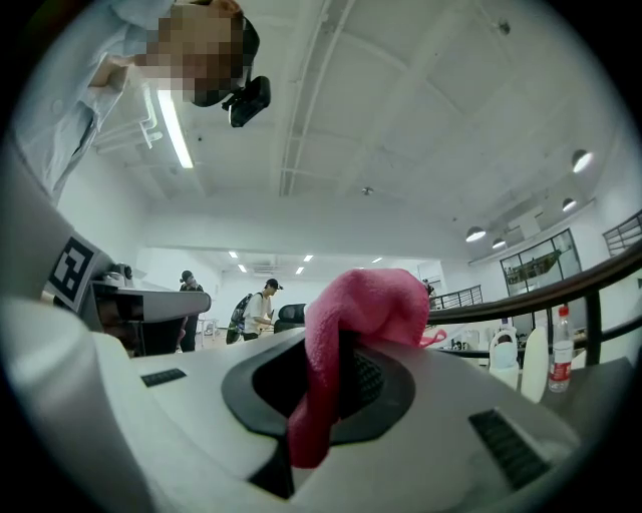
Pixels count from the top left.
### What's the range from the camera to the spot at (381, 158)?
251.8 cm or so.

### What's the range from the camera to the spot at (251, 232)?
262.9 cm or so.

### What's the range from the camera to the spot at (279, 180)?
257.6 cm or so.

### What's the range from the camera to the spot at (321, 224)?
309.9 cm or so.

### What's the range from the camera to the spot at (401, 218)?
378.8 cm or so.

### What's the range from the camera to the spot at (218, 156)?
201.5 cm or so.

